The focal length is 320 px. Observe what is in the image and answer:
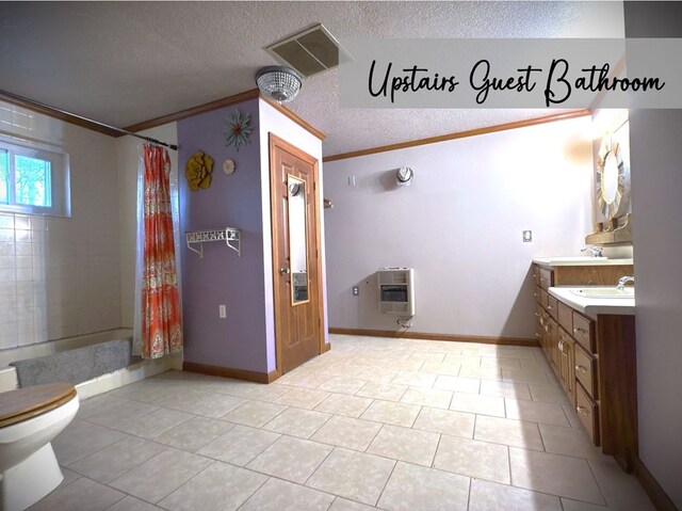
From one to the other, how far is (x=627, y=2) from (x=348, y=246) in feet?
10.5

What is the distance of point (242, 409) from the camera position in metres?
2.13

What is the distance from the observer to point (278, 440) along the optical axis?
1.74 m

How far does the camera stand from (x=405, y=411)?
2029mm

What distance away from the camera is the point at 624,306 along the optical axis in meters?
1.38

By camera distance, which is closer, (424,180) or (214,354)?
(214,354)

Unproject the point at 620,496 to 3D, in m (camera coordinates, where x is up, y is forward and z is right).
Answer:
(-0.94, 1.25, 1.10)

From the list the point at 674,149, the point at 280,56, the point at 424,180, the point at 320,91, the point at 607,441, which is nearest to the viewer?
the point at 674,149

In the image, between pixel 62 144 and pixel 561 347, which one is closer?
pixel 561 347

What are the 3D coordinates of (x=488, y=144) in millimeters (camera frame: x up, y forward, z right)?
(1220, 3512, 1625)

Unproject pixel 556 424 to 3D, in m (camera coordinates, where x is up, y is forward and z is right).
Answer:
(-0.95, 1.81, 1.22)

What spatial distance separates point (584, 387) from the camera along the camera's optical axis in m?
1.61

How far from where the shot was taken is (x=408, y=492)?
131cm

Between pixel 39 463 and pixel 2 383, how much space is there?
1060mm

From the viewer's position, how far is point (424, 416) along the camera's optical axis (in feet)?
6.40

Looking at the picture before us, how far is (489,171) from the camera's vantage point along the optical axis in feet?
11.5

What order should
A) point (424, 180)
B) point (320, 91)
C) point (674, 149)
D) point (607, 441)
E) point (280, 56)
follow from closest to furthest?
1. point (674, 149)
2. point (607, 441)
3. point (280, 56)
4. point (320, 91)
5. point (424, 180)

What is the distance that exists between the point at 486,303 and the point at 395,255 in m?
1.15

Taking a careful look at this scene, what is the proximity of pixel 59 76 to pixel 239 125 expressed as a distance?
3.98 ft

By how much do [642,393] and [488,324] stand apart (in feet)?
7.23

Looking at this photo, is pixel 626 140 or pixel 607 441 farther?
pixel 626 140

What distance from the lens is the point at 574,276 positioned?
2316 mm

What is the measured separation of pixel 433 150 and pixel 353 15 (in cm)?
223
